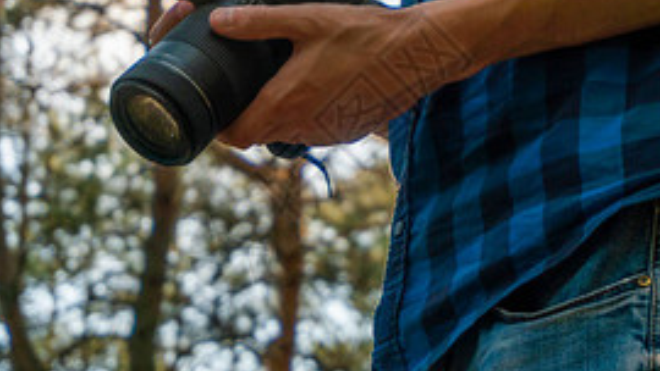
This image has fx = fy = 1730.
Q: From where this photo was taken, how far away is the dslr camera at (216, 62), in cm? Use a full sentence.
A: The depth of the dslr camera at (216, 62) is 101.9cm.
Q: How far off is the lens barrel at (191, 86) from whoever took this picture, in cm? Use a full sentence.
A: Relative to the camera, the lens barrel at (191, 86) sits at a depth of 100.8cm.
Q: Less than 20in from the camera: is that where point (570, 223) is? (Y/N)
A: N
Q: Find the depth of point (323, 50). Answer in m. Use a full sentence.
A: The z-distance from the camera to point (323, 50) is 0.985m.
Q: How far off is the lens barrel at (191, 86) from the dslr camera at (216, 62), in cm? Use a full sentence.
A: The vector from the dslr camera at (216, 62) to the lens barrel at (191, 86) has a length of 2.3cm.
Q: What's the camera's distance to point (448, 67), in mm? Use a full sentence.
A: In camera coordinates, point (448, 67) has a depth of 963mm.
